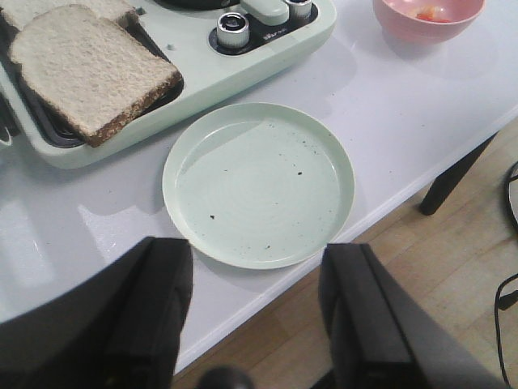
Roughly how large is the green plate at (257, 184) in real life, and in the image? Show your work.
Real size ≈ 18.4 cm
Opposite edges: (163, 185), (354, 185)
Size in the image = 354 − 163 = 191 px
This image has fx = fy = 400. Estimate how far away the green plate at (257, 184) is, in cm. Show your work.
Distance from the camera = focal length × real size ÷ size in the image = 400 × 18.4 ÷ 191 = 38.5 cm
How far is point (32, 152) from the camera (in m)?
0.412
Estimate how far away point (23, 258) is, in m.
0.356
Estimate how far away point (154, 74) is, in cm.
37.2
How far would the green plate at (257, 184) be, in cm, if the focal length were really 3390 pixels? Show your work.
Distance from the camera = focal length × real size ÷ size in the image = 3390 × 18.4 ÷ 191 = 326.6 cm
